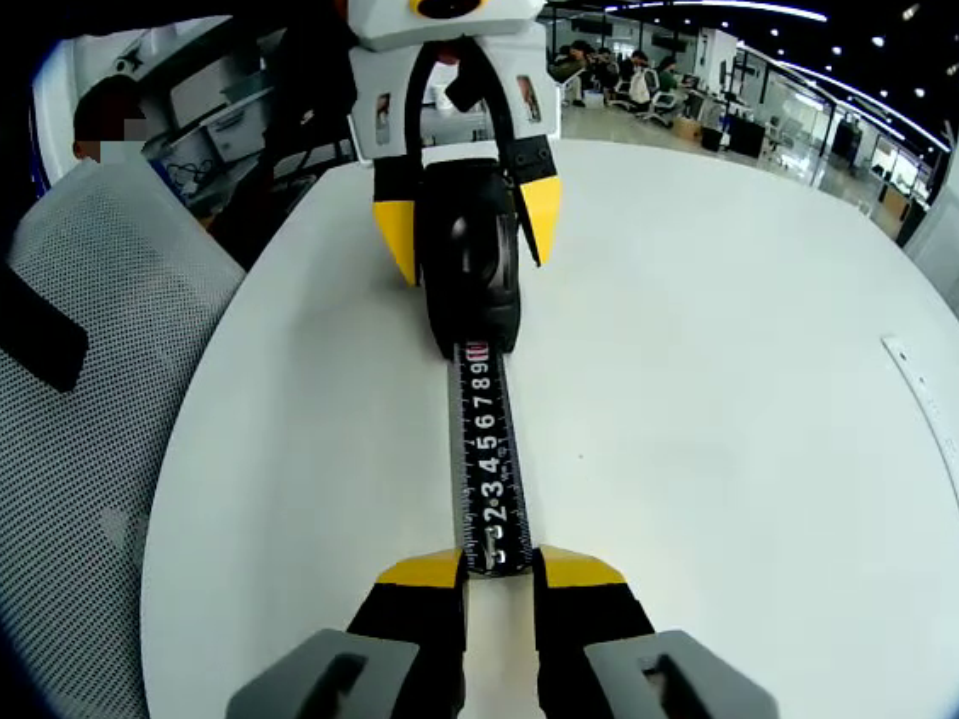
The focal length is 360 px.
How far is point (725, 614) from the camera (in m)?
0.099
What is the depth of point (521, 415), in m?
0.162
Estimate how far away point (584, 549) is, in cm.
12.5
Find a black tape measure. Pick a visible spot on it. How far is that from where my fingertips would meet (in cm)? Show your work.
Where the fingertips would meet: at (502, 546), depth ~ 12.5 cm
Black tape measure: at (490, 486), depth ~ 13.0 cm
Forward = object depth - fingertip depth = 13.0 - 12.5 = 0.5 cm
Right of the fingertips ~ -0.4 cm
Down from the fingertips ~ -2.3 cm
Total distance = sqrt(forward**2 + right**2 + down**2) = sqrt(0.5**2 + (-0.4)**2 + (-2.3)**2) = 2.4 cm
